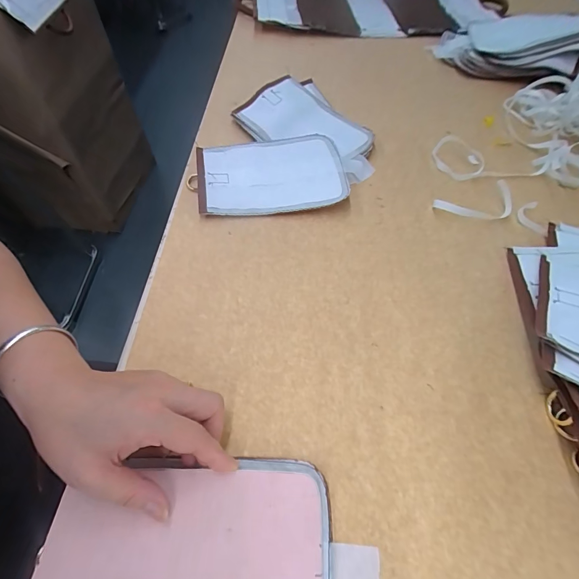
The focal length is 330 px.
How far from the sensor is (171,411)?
226mm

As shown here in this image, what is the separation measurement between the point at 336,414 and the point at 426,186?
322 millimetres

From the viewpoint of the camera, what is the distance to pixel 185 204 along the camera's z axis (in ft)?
1.319

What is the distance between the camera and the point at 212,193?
1.337 feet

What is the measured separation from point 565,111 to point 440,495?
0.556 metres

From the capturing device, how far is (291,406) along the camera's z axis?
0.932ft

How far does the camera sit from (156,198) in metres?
1.404

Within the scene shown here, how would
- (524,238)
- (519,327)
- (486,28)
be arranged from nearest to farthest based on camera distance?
(519,327) → (524,238) → (486,28)

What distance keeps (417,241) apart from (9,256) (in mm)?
413

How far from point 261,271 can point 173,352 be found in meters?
0.121

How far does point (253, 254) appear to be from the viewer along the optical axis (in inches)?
14.51

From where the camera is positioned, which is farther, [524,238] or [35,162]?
[35,162]

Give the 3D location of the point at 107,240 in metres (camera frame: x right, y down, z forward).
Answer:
(-0.729, -0.194, 1.322)

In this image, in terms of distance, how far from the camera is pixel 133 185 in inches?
53.31

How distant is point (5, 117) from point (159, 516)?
1179 millimetres

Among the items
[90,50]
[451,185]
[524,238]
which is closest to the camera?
[524,238]

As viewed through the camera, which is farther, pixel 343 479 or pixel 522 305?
pixel 522 305

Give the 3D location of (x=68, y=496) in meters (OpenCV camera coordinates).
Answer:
(-0.151, 0.141, 0.226)

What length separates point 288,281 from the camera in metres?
0.352

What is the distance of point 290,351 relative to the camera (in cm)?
31.2

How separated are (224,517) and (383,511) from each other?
0.381ft

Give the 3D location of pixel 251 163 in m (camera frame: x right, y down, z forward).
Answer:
(-0.051, -0.167, 0.438)

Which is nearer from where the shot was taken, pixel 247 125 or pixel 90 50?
pixel 247 125
